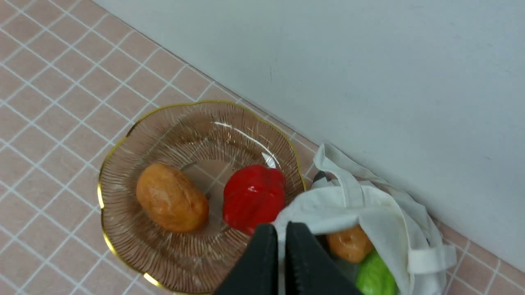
Estimate depth: the rounder brown potato at (172, 200). Answer in mm.
Answer:
429mm
Verify: width of the rounder brown potato at (172, 200) > 30mm?
Answer:
Yes
How long is the rounder brown potato at (172, 200) in reality (mm)?
Answer:
93mm
Estimate the real-world distance between the green vegetable at (374, 282) and the cloth bag at (347, 203). Answer in mm.
Answer:
110mm
Tell me how far into the scene the cloth bag sits, measured from the camera. Answer in mm.
Answer:
394mm
